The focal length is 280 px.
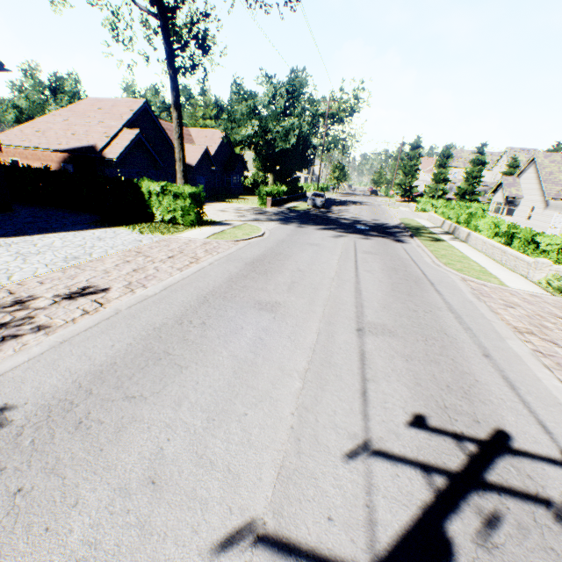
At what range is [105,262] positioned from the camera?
9.35 m

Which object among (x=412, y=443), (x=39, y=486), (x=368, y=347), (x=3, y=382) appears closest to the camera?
(x=39, y=486)

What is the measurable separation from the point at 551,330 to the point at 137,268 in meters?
11.9

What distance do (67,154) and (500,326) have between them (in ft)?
88.2

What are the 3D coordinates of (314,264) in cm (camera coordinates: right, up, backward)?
(136, 65, -1127)

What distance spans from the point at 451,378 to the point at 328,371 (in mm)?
2310

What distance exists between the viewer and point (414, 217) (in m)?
32.0

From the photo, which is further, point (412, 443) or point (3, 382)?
point (3, 382)

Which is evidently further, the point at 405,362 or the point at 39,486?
the point at 405,362

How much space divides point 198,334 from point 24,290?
4842 millimetres

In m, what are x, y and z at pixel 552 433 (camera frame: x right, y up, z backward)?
(4.07, -2.28, -4.21)

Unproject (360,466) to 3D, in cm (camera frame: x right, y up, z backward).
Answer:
(98, -229, -346)

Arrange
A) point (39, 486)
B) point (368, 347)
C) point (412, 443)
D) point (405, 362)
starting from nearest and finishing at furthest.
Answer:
point (39, 486)
point (412, 443)
point (405, 362)
point (368, 347)

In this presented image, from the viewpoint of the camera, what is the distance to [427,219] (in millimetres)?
30016

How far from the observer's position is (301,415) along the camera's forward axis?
162 inches

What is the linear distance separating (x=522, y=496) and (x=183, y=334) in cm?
563

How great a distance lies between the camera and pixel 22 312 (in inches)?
234

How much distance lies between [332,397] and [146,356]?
10.9 feet

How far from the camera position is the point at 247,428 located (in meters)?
3.83

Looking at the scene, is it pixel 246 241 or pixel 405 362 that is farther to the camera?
pixel 246 241

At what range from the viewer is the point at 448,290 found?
983 cm

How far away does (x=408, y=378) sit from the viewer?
511cm

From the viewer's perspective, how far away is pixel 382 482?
3301 millimetres
